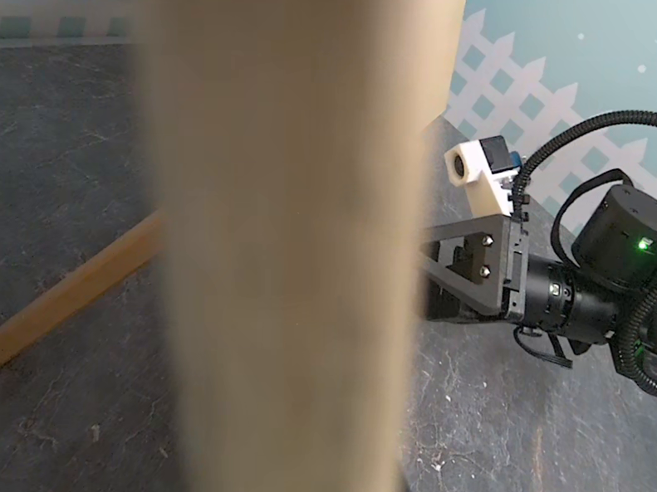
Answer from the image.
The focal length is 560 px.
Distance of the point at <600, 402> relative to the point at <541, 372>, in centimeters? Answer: 7.1 centimeters
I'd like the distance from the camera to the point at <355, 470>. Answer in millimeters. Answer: 68 millimeters
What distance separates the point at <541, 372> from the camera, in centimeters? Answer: 54.9 centimeters
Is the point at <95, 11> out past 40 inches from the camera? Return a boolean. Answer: False
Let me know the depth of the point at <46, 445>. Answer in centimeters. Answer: 30.1 centimeters
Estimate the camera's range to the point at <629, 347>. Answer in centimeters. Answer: 43.9 centimeters
